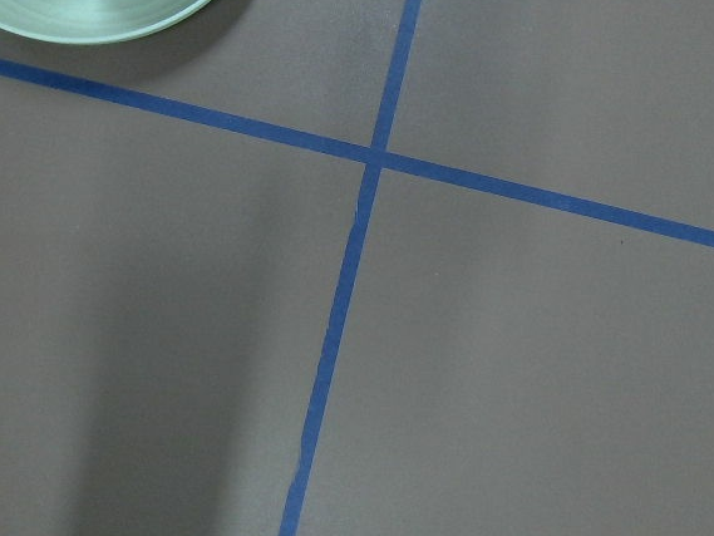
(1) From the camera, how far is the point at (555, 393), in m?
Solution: That's 0.365 m.
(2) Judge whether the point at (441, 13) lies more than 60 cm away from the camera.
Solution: Nope.
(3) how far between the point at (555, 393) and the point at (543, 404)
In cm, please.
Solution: Just about 1.0 cm.
